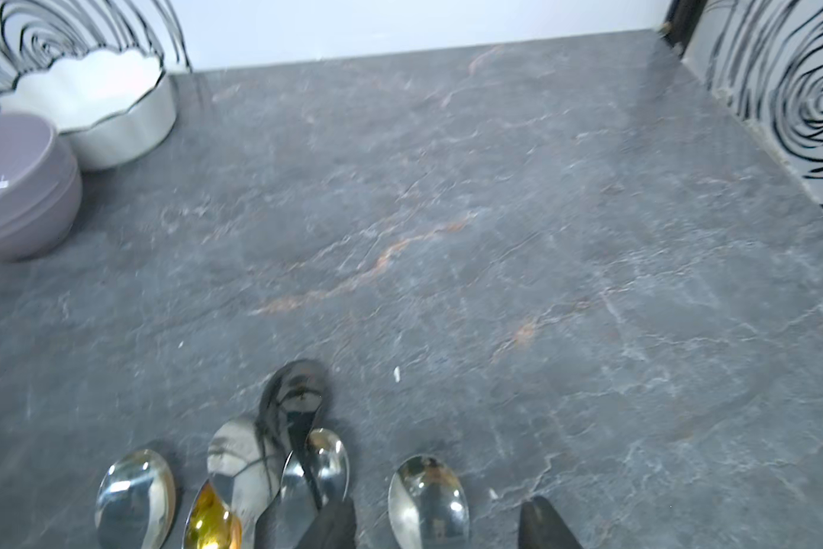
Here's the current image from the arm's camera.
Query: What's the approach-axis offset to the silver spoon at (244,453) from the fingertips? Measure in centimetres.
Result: 9.3 cm
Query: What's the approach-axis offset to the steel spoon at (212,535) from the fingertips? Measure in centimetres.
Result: 5.4 cm
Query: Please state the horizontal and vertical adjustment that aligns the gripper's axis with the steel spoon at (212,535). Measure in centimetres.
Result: Left by 10.5 cm, down by 8.9 cm
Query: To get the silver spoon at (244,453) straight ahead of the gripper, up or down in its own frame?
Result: Down
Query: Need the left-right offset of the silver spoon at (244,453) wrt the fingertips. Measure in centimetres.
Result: Left by 10.5 cm
